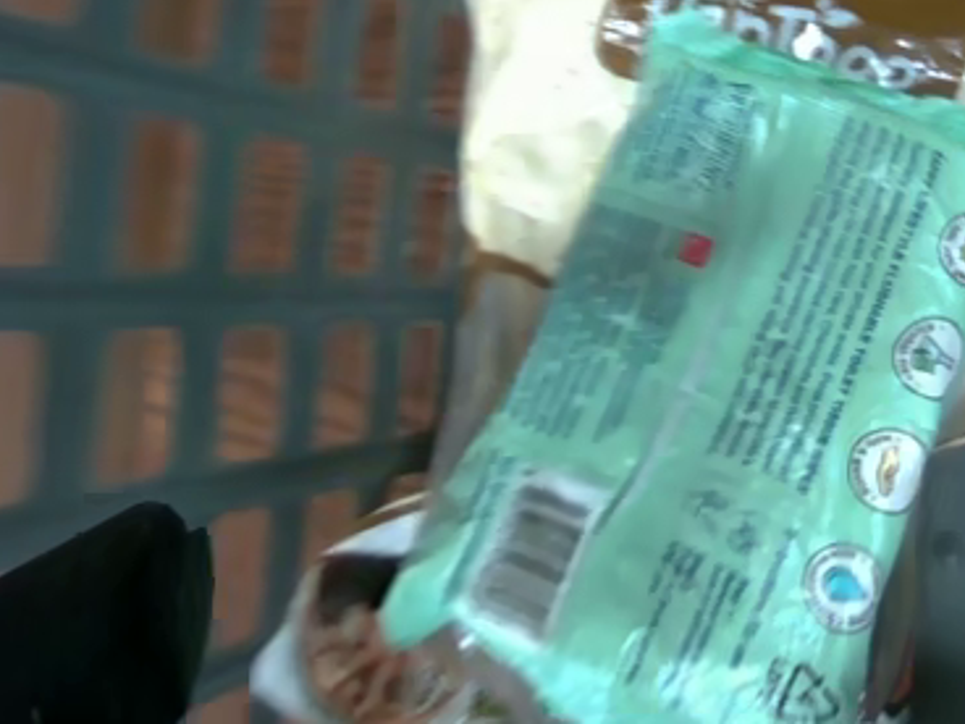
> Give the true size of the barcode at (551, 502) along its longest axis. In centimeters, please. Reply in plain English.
Along its longest axis, the barcode at (551, 502) measures 2.7 cm.
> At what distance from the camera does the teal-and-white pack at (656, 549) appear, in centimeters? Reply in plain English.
The teal-and-white pack at (656, 549) sits 14.1 cm from the camera.
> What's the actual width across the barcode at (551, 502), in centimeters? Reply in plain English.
The real width of the barcode at (551, 502) is roughly 1.4 cm.
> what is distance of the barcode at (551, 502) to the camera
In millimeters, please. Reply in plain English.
The barcode at (551, 502) appears at a camera distance of 146 mm.
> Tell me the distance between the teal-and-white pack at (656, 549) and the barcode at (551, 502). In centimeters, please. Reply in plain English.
In the real scene, the teal-and-white pack at (656, 549) and the barcode at (551, 502) are separated by 1.9 cm, point to point.
